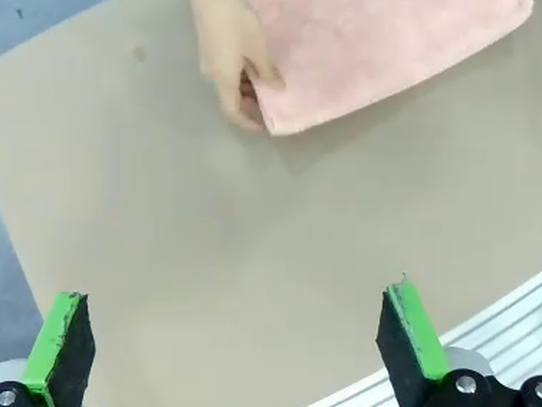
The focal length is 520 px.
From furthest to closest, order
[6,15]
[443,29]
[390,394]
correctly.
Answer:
[6,15] > [390,394] > [443,29]

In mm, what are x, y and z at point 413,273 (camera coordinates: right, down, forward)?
(176, 89, 627)

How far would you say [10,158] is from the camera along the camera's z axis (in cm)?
63.6

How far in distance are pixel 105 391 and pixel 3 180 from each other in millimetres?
307

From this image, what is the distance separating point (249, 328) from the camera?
2.024 ft

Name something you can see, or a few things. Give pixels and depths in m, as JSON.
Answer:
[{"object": "towel", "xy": [386, 5], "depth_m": 0.619}]

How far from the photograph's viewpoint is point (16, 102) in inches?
25.37

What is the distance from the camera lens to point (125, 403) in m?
0.604

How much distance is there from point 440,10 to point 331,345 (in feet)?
1.444

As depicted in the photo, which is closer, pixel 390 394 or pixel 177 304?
pixel 177 304

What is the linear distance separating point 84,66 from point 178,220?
246 mm

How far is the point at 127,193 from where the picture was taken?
0.633m

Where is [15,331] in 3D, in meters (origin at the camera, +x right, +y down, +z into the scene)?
(-0.816, 0.429, 1.513)

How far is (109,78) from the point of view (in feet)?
2.129

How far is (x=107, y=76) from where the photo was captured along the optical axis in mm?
649

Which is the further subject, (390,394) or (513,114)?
(390,394)

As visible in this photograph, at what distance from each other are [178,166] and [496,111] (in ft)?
1.398

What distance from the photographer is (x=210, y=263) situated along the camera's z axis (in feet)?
2.051
